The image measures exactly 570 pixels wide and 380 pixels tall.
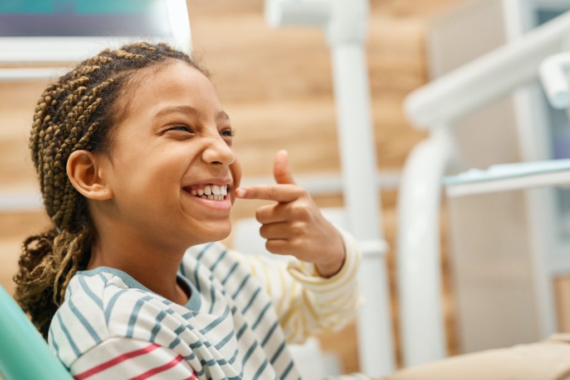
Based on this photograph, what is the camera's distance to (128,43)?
0.71 meters

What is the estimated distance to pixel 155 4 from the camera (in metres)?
1.04

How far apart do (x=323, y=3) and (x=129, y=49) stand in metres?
0.57

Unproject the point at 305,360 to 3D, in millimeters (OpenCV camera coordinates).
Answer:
(41, 346, 1185)

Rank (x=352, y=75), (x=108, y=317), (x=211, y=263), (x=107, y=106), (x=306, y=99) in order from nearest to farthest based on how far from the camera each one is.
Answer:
(x=108, y=317) < (x=107, y=106) < (x=211, y=263) < (x=352, y=75) < (x=306, y=99)

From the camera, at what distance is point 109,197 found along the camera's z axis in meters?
0.61

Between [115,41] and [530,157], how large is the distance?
1.26 m

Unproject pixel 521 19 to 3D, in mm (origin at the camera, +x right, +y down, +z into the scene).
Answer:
(656, -474, 1619)

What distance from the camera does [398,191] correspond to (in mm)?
1871

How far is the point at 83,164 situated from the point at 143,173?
0.07m

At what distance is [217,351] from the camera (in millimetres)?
575

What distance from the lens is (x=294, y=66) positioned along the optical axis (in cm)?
177

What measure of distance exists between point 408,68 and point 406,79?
38mm

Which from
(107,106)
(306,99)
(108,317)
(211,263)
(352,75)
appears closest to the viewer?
(108,317)

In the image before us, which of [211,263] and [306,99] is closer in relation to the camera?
[211,263]

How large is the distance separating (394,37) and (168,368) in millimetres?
1603

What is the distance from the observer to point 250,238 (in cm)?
122

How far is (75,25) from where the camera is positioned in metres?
1.00

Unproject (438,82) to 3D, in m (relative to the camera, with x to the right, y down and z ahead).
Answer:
(0.32, -0.22, 1.21)

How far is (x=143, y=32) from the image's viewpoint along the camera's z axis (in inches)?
39.8

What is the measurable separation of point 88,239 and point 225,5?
1207 mm

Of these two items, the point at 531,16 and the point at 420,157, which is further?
the point at 531,16

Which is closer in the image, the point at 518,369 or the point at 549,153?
the point at 518,369
